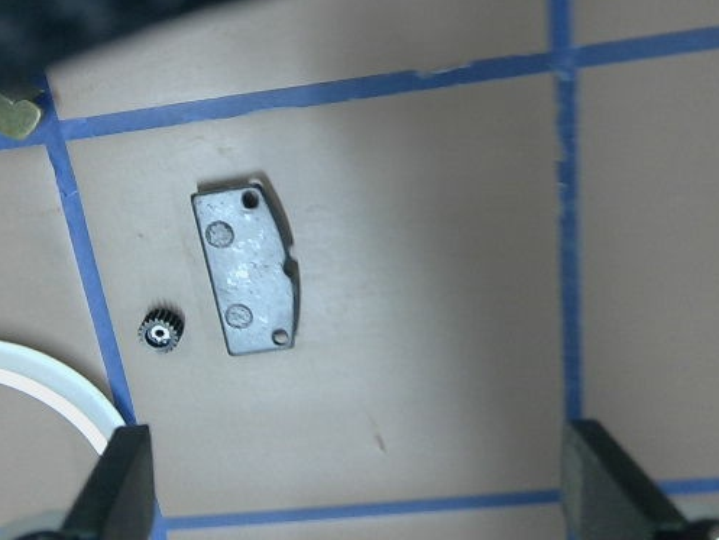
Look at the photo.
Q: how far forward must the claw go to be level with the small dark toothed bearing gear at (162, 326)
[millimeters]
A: 183 millimeters from the fingertips.
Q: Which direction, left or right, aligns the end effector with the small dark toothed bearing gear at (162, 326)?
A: Going by the photo, left.
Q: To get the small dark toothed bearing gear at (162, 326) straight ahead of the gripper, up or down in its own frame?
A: Shift down.
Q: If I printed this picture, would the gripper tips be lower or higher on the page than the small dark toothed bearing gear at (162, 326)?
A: In the picture, the gripper tips appear lower than the small dark toothed bearing gear at (162, 326).
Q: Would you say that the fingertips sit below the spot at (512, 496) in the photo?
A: No.
